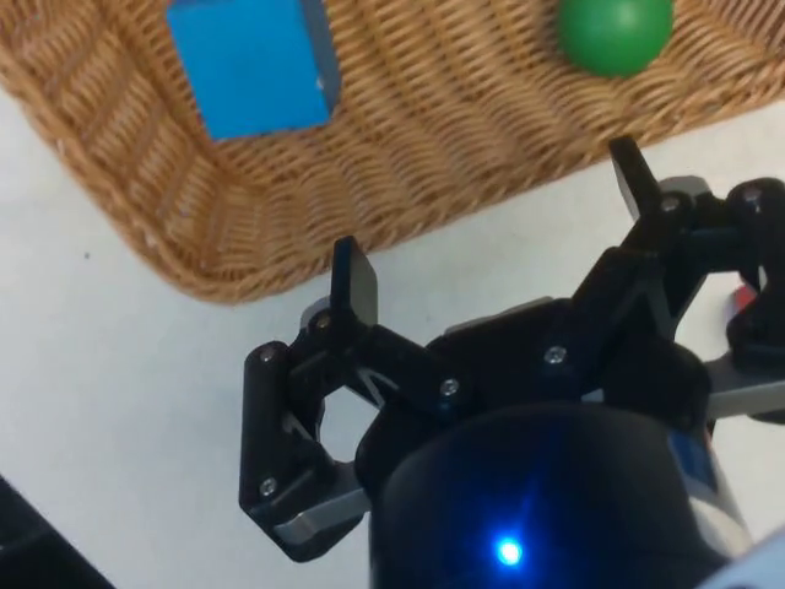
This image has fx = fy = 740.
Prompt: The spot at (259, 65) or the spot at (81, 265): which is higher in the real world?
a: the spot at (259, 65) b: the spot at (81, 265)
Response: a

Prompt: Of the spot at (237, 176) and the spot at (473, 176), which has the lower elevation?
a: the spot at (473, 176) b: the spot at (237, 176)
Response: b

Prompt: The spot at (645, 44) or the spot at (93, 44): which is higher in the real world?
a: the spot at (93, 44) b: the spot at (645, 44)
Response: b

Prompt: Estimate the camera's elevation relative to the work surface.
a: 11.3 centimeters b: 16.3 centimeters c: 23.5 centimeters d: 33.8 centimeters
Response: d

